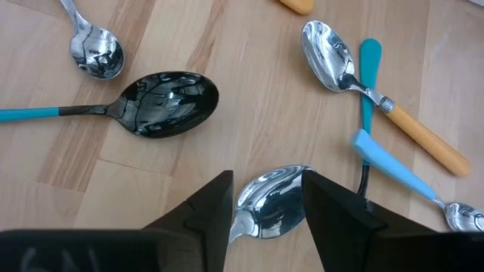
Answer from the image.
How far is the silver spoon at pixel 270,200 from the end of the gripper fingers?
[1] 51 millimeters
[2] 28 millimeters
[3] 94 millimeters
[1] 51 millimeters

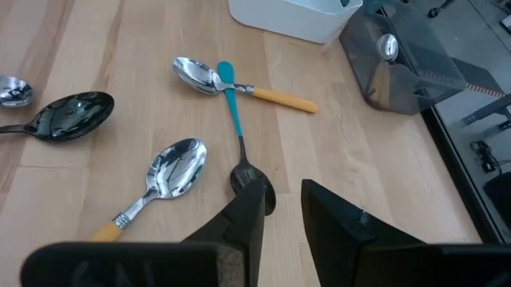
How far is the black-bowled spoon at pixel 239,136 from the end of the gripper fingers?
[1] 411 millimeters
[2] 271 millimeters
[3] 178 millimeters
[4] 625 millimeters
[3] 178 millimeters

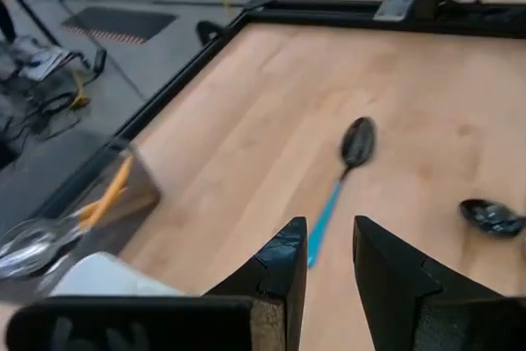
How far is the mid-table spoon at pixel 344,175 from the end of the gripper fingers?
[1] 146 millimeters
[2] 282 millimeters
[2] 282 millimeters

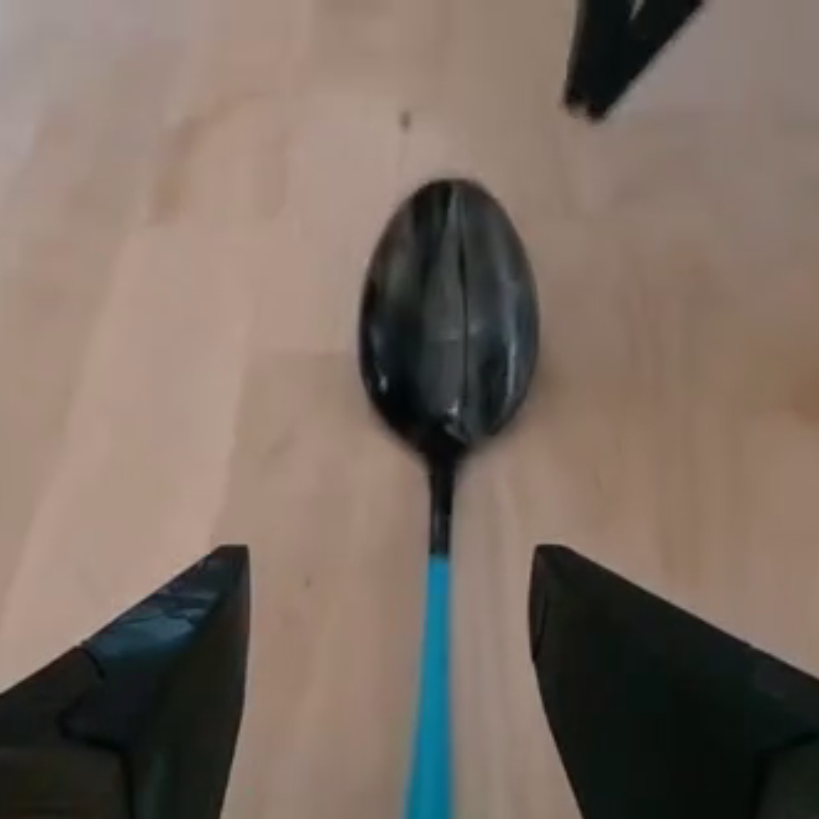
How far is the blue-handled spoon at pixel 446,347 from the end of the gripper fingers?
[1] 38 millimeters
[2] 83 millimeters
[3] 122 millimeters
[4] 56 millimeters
[2] 83 millimeters

